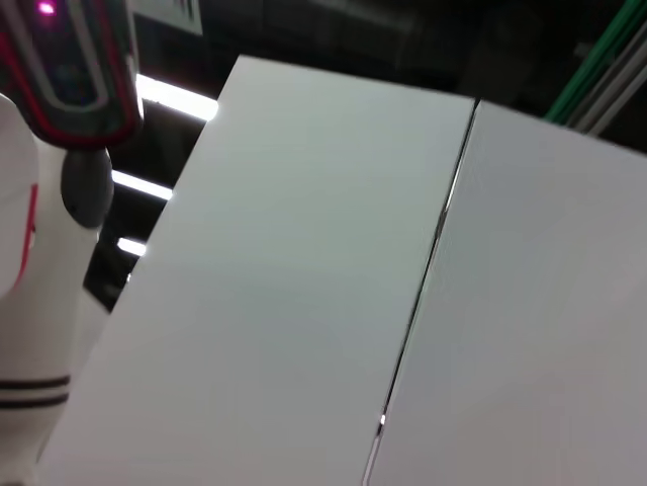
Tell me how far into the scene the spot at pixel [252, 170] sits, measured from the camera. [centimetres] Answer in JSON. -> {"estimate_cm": 87.3}
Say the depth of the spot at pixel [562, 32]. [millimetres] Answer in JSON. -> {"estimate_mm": 2524}
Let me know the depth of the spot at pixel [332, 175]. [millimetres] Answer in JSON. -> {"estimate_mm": 863}
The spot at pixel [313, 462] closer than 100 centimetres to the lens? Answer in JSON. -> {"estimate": true}
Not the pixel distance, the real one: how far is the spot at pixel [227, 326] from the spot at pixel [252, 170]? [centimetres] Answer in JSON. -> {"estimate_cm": 22.8}
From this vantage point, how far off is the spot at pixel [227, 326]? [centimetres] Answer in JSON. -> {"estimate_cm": 79.0}
